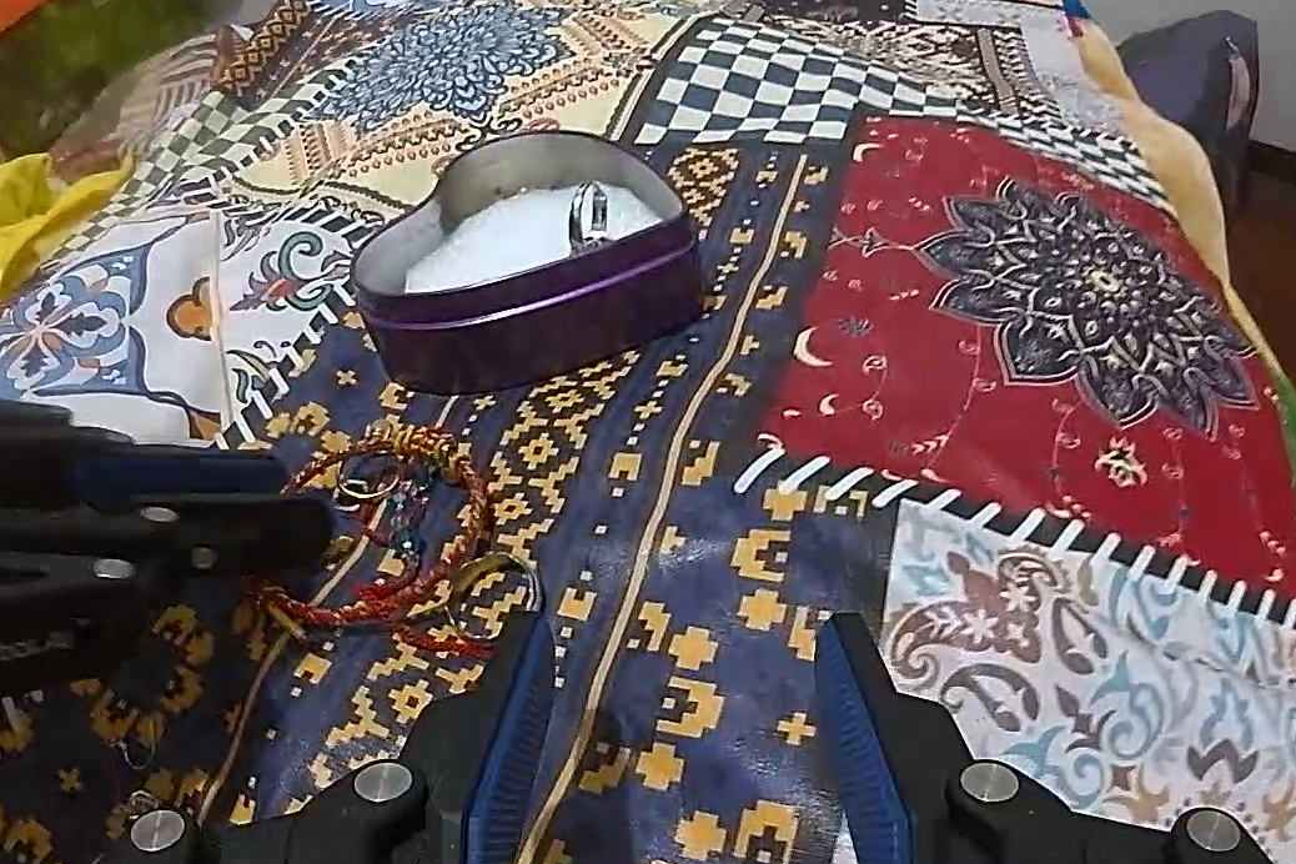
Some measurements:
The true width of the purple heart-shaped box is 95 mm.
Seen from the camera, the purple heart-shaped box lies at a depth of 199 mm.
The patchwork bedspread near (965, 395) is at a depth of 188 mm.
